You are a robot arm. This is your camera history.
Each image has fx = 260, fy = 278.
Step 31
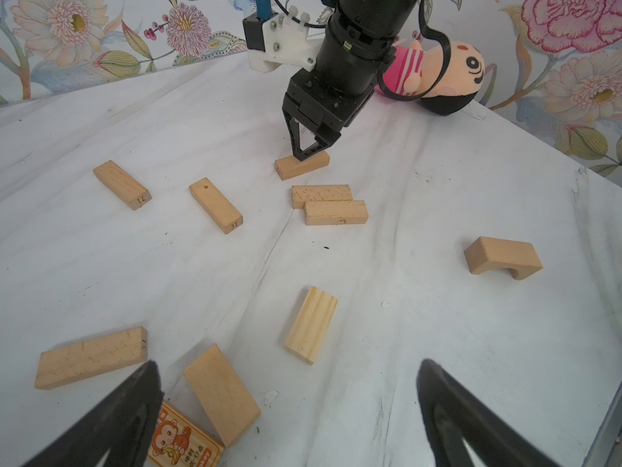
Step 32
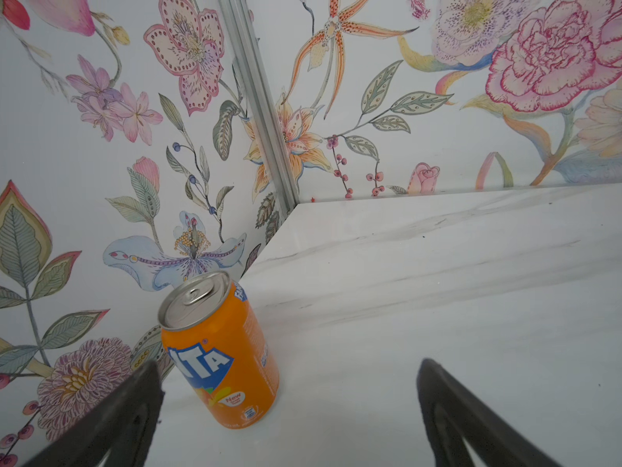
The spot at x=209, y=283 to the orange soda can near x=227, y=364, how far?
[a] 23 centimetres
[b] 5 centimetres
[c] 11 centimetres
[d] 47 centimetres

[b] 5 centimetres

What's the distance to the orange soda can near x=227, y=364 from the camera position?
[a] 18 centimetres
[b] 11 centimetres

[a] 18 centimetres

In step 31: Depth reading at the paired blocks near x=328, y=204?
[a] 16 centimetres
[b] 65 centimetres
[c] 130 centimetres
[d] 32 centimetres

[d] 32 centimetres

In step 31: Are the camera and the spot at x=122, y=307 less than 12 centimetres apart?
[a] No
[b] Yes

[a] No

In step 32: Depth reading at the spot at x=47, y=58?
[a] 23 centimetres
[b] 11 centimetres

[a] 23 centimetres

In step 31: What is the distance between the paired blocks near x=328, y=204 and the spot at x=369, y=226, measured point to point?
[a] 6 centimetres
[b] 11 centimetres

[a] 6 centimetres

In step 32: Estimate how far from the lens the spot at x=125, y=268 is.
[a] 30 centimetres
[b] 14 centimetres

[a] 30 centimetres

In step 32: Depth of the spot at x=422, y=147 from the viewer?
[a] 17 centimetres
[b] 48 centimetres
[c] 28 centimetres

[b] 48 centimetres

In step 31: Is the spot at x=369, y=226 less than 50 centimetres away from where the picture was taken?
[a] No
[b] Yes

[b] Yes

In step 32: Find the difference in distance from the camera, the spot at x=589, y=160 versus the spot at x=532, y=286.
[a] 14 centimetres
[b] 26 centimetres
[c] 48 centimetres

[a] 14 centimetres

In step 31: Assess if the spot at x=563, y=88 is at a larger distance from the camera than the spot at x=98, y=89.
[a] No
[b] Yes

[b] Yes

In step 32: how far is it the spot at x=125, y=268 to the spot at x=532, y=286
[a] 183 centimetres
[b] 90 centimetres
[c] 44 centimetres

[c] 44 centimetres

